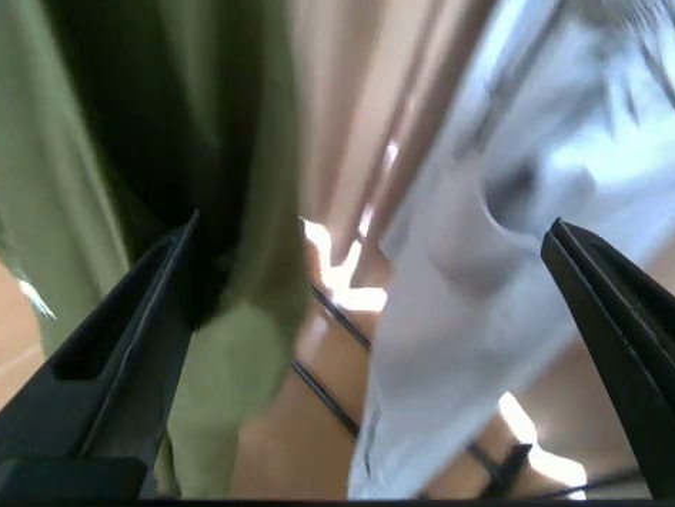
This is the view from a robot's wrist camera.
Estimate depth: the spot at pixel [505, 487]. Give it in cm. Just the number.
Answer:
95.5
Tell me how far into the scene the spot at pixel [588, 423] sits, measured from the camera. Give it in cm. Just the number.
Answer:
87.3
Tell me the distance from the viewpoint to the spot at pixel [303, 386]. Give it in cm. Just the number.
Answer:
96.5
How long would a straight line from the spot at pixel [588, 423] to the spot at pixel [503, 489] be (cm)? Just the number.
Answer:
22.8
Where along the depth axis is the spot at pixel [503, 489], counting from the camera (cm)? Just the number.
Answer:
95.4
